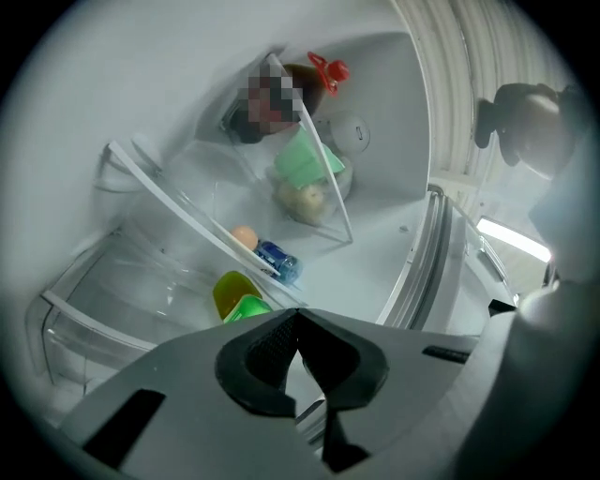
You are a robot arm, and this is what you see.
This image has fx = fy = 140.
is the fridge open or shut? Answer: the fridge is open.
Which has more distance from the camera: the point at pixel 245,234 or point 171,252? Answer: Point 171,252.
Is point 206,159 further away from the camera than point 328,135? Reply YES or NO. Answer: NO.
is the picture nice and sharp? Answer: no, it's a bit soft and hazy
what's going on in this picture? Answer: a wide-angle view past a black and grey gripper shows the inside of a fridge with a few items on its clear door shelves.
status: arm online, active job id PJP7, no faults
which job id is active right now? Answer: the active job id is PJP7.
